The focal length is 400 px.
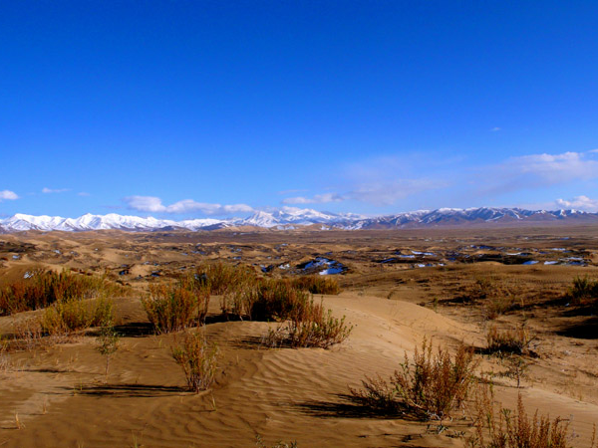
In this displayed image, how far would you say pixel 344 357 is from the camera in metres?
5.80

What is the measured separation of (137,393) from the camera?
441cm

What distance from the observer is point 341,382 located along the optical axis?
4695 mm

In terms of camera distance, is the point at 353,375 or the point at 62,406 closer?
the point at 62,406

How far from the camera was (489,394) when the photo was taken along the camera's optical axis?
4429 mm

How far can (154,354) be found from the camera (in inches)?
227

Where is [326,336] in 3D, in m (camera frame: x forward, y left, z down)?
(6.27, -0.45, 1.80)

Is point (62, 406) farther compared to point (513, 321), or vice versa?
point (513, 321)

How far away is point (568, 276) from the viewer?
16.5 meters

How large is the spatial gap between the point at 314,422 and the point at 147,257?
48.5m

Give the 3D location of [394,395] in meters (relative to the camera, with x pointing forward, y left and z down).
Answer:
(3.94, -0.97, 1.74)

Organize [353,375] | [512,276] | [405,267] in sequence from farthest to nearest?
[405,267] > [512,276] > [353,375]

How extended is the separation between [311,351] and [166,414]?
8.25 ft

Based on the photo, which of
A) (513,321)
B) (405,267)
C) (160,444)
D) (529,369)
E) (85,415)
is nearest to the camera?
(160,444)

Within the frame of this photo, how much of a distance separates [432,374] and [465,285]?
14664mm

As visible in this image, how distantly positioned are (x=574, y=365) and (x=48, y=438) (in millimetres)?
8064

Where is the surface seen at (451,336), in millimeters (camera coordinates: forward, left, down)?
(9292, -3704, 2715)

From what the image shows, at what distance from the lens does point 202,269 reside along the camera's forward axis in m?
11.8

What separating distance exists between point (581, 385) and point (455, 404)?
3.68m

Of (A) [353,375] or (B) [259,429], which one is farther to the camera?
(A) [353,375]

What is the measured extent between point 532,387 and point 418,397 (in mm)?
2784

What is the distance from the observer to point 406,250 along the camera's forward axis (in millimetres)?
51788

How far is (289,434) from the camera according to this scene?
10.9 ft
